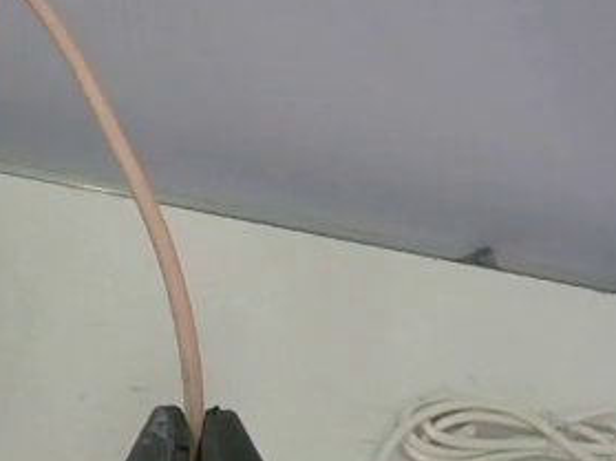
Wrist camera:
Measured point to point, the surface at (237, 95) and the surface at (460, 409) are 27.5 cm apart.
Along the camera's viewing axis, the surface at (343, 254) is 73.5 cm out.
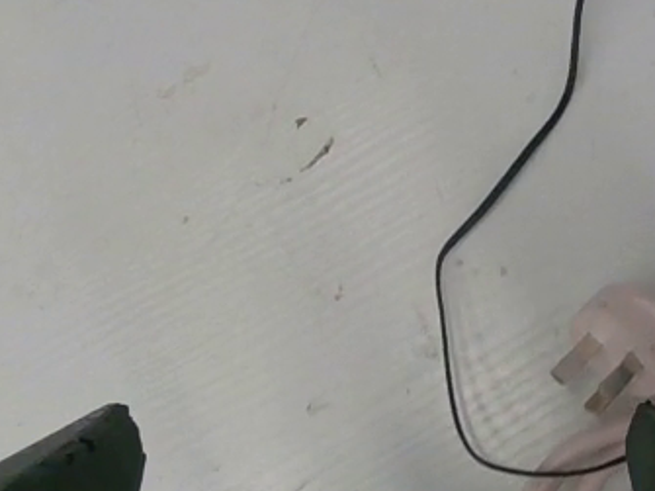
Measured point to point, the surface at (436, 370) and the surface at (374, 75) are 11.9 cm apart.
Along the camera's viewing axis, the surface at (100, 452) is 13.0 cm out.
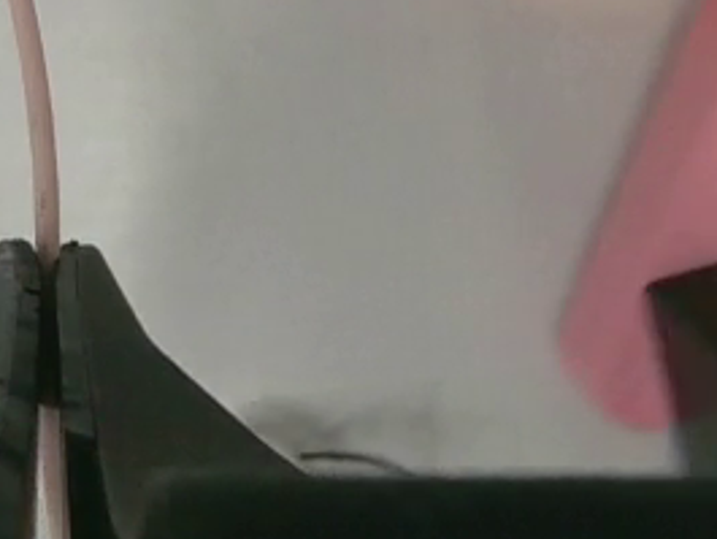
Measured point to point, the surface at (22, 459) and the surface at (355, 326) are 28.0 cm apart.
Along the camera's viewing axis, the surface at (688, 131) is 32.6 cm out.
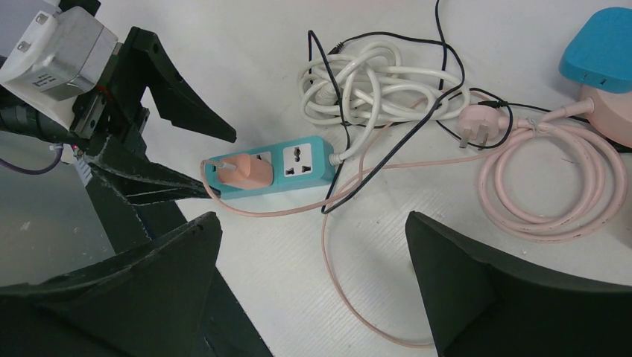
Measured point to point, the surface at (261, 163) and the surface at (170, 193) are 9.3 cm apart.
Along the camera's viewing axis, the surface at (261, 163) is 33.5 cm out.
